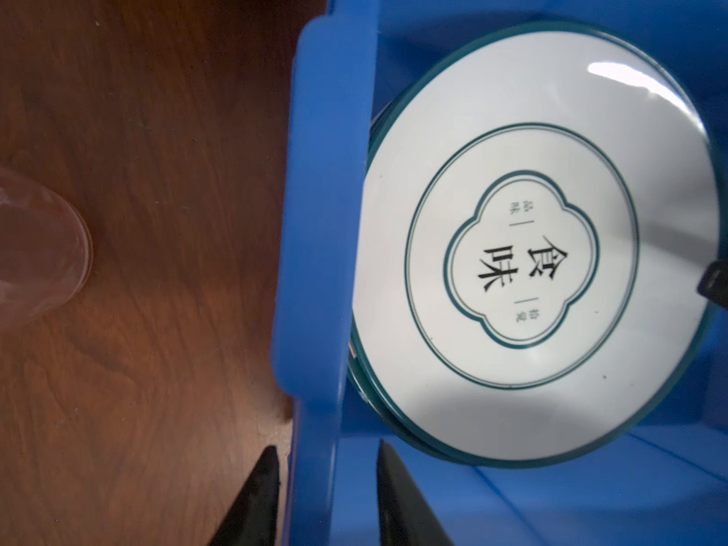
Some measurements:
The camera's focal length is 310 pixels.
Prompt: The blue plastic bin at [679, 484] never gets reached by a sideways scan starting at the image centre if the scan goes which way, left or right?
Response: left

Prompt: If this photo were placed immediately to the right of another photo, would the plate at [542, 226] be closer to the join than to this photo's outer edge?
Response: no

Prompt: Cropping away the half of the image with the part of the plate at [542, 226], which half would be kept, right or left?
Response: left

